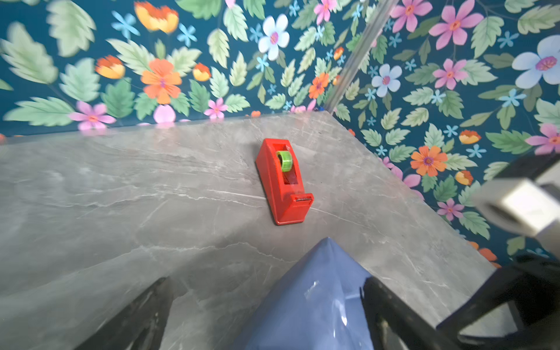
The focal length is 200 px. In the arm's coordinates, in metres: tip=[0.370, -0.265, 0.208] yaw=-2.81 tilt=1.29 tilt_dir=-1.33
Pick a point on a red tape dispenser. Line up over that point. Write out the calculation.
Red tape dispenser: at (290, 202)
Where the gripper would land: below the picture
Offset right in the picture ~ 0.081 m
Offset up in the picture ~ 0.171 m
Picture right, in the arm's axes = (cos(yaw), sin(yaw)) = (cos(-2.81), sin(-2.81)) = (-0.946, -0.326)
Picture up, in the arm's axes = (-sin(yaw), cos(yaw)) = (0.326, -0.946)
Move = offset right * picture right + offset up * picture up = 0.081 * (-0.946, -0.326) + 0.171 * (0.326, -0.946) = (-0.021, -0.188) m
Target = tip + move = (0.370, -0.265) + (-0.021, -0.188) = (0.349, -0.453) m
Distance to move = sqrt((-0.021)**2 + (-0.188)**2) = 0.189 m
Lined up before moving (within 0.02 m)? 0.189 >= 0.02, so no
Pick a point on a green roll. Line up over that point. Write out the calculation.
Green roll: at (284, 156)
Where the gripper would land: below the picture
Offset right in the picture ~ 0.070 m
Offset up in the picture ~ 0.254 m
Picture right, in the arm's axes = (cos(yaw), sin(yaw)) = (cos(-2.81), sin(-2.81)) = (-0.946, -0.326)
Picture up, in the arm's axes = (-sin(yaw), cos(yaw)) = (0.326, -0.946)
Move = offset right * picture right + offset up * picture up = 0.070 * (-0.946, -0.326) + 0.254 * (0.326, -0.946) = (0.017, -0.263) m
Target = tip + move = (0.370, -0.265) + (0.017, -0.263) = (0.387, -0.528) m
Distance to move = sqrt(0.017**2 + (-0.263)**2) = 0.264 m
Lined up before moving (within 0.02 m)? 0.264 >= 0.02, so no
